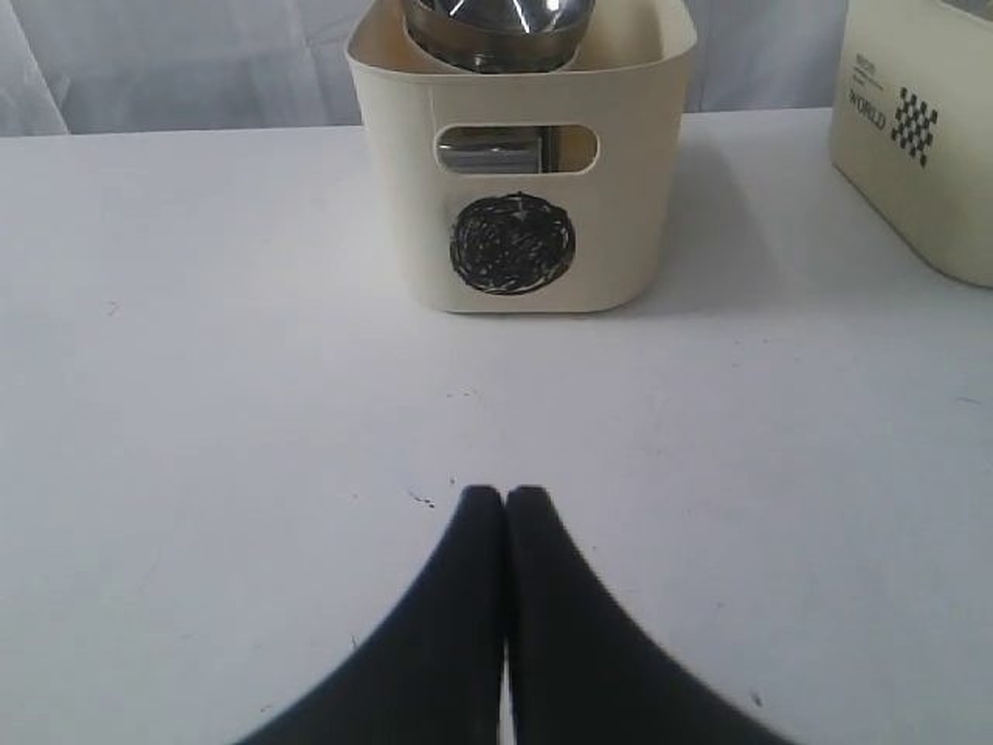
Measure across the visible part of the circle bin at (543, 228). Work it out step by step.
Physical size ≈ 15.6 cm
Edge pixels: (373, 156), (674, 156)
Size in the image = 674 - 373 = 301 px
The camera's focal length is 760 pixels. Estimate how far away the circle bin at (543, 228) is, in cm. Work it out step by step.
Depth = focal length × physical size / size in the image = 760 × 15.6 / 301 = 39.4 cm
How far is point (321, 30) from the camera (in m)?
0.713
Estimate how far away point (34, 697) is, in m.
0.261
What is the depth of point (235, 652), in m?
0.273
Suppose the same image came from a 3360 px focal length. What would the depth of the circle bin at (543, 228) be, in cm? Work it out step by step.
Depth = focal length × physical size / size in the image = 3360 × 15.6 / 301 = 174.1 cm
